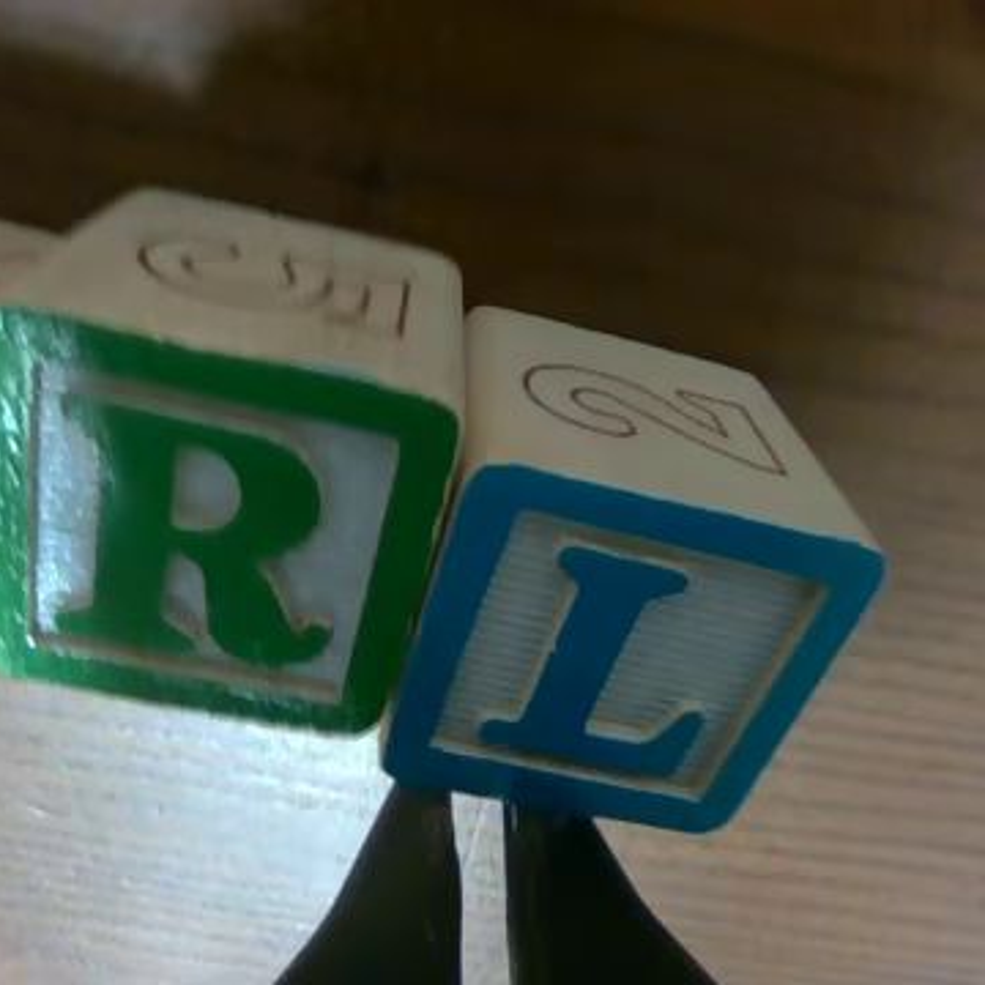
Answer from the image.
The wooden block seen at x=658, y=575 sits 6.1 centimetres from the camera.
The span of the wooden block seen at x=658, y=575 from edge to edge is 3.0 centimetres.
